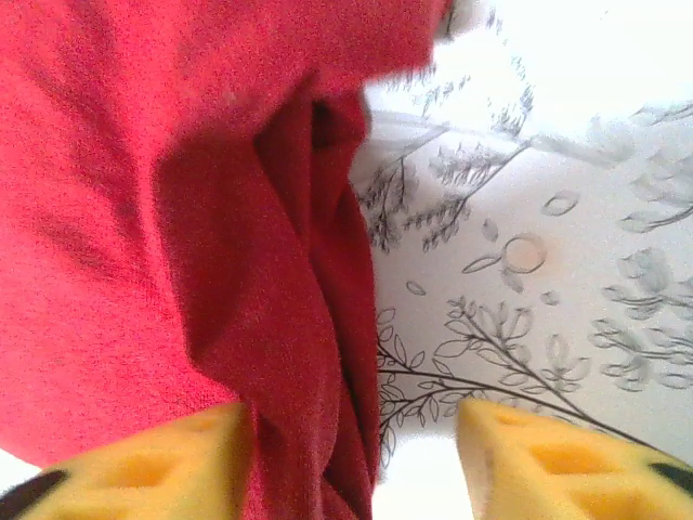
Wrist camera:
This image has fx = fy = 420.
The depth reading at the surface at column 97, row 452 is 7 centimeters.
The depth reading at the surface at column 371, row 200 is 12 centimeters.
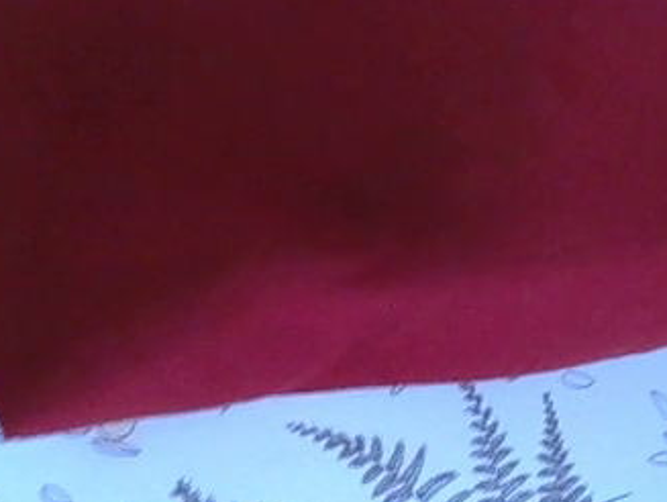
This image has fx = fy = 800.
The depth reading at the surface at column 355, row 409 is 19 centimeters.
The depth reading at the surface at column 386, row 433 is 19 centimeters.
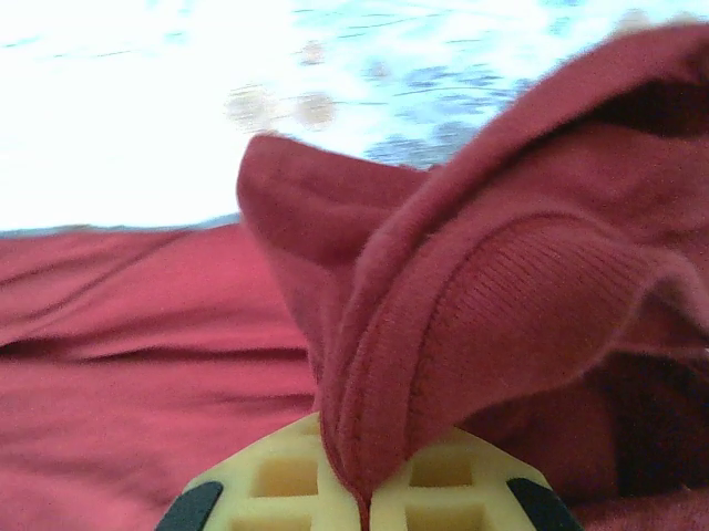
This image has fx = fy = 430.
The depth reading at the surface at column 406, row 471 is 7 centimeters.
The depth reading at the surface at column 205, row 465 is 24 centimeters.
